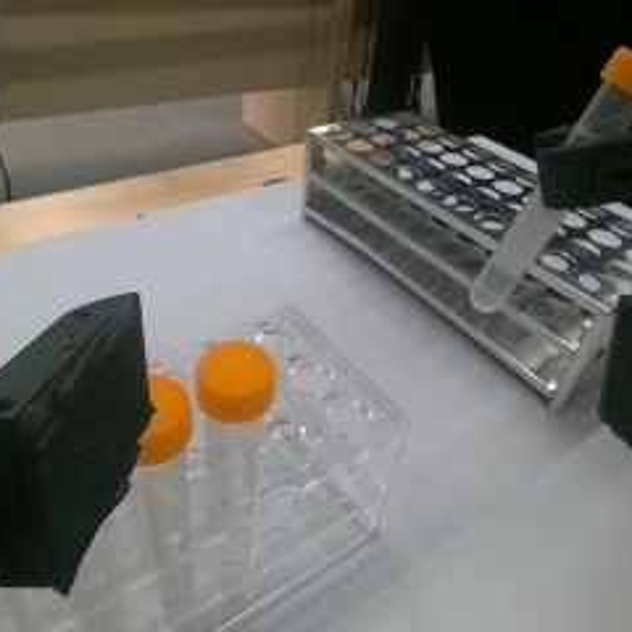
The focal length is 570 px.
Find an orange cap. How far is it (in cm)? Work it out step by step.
Pixel: (235, 364)
Endpoints: (234, 343), (234, 422)
Size in pixels = 422 − 343 = 79 px
True size ≈ 2.1 cm
Distance = focal length × true size ÷ size in pixels = 570 × 2.1 ÷ 79 = 15.2 cm
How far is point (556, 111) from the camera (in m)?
1.21
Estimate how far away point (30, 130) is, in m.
2.14
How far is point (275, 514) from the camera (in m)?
0.18
